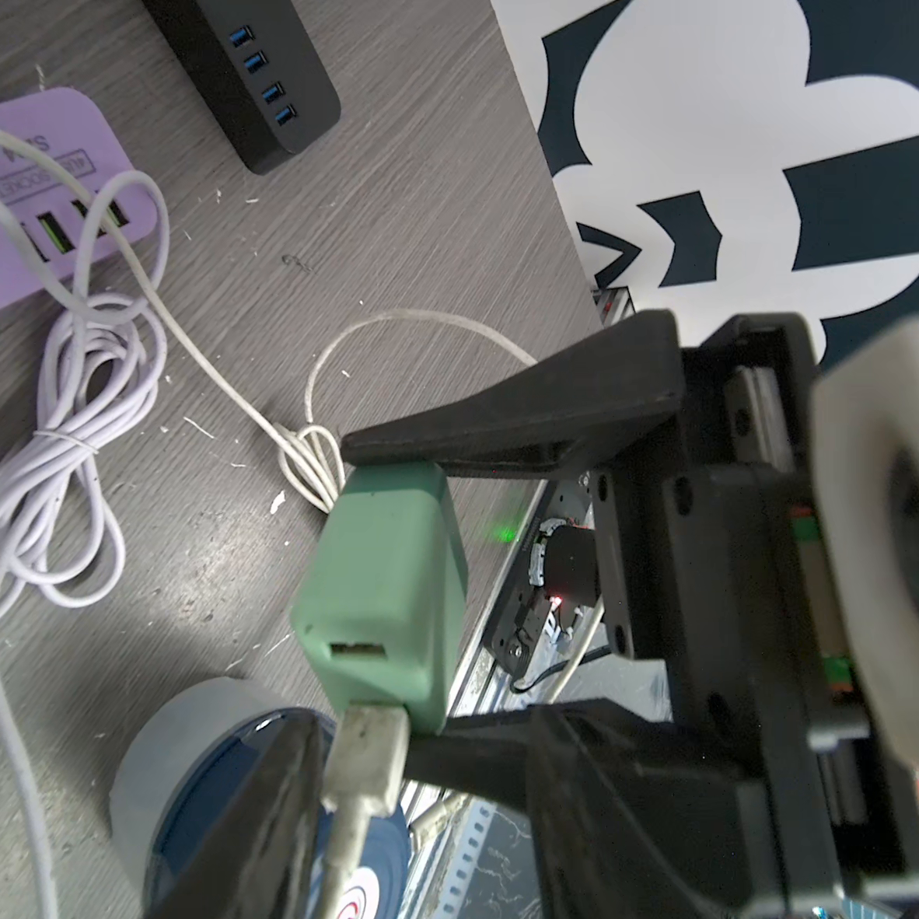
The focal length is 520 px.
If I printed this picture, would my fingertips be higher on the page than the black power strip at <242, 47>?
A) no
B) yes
A
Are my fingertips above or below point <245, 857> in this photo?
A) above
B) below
A
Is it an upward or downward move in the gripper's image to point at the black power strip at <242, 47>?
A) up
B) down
A
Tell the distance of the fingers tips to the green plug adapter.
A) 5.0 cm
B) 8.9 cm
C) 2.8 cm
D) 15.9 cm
C
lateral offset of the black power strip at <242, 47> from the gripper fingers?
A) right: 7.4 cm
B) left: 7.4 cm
B
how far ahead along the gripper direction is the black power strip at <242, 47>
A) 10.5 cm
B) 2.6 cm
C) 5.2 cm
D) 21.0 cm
D
